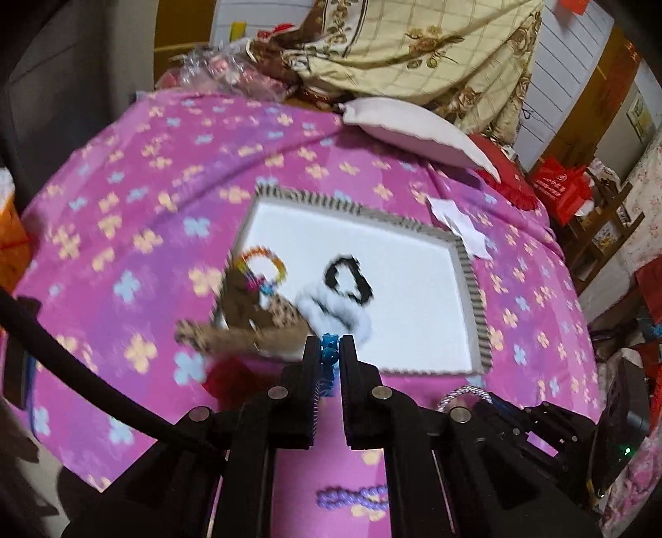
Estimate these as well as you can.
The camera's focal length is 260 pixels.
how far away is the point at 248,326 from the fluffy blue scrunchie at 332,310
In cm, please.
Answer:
8.4 centimeters
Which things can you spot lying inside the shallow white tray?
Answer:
Several hair ties and some brown fabric
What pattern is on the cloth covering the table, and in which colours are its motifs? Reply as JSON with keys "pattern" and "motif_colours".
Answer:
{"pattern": "floral", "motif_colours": ["yellow", "light blue"]}
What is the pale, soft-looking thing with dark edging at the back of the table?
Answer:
It looks like a cushion or small pillow.
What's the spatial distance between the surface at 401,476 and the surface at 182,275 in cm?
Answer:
30.2 centimeters
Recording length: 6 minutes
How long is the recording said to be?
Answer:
6 minutes
